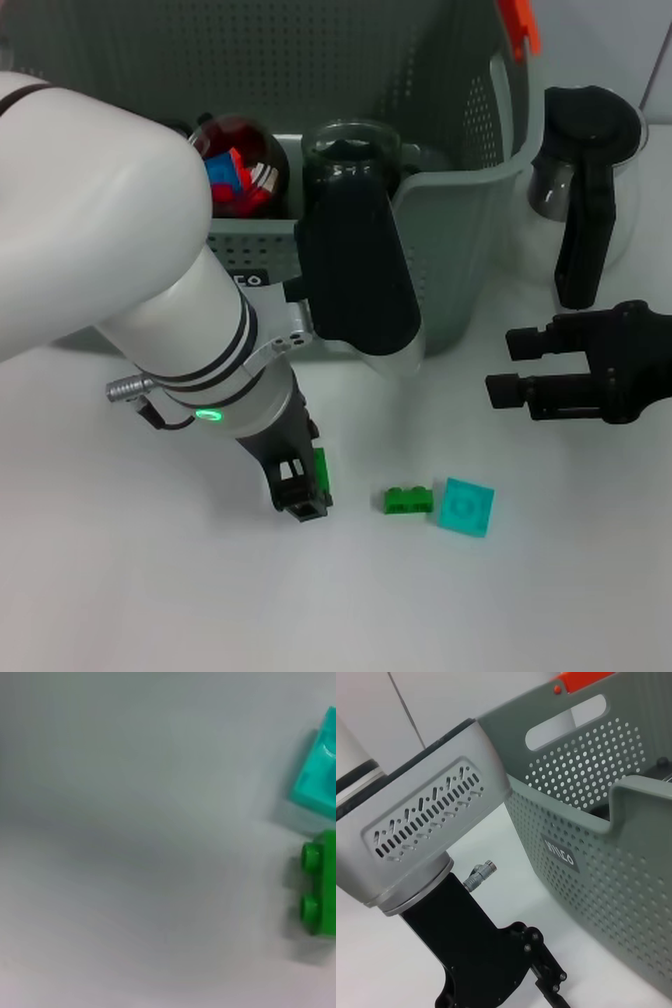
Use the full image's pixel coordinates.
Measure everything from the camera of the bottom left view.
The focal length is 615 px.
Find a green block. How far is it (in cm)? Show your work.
Position in the image: (328, 884)
Opposite edges: (328, 938), (329, 831)
Span in pixels = sqrt((329 - 328)^2 + (938 - 831)^2) = 107 px
True span: about 3.2 cm
Depth = focal length * true span / span in pixels = 615 * 3.2 / 107 = 18.4 cm
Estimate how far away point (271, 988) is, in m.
0.191
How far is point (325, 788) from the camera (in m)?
0.198
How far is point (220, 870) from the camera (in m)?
0.203
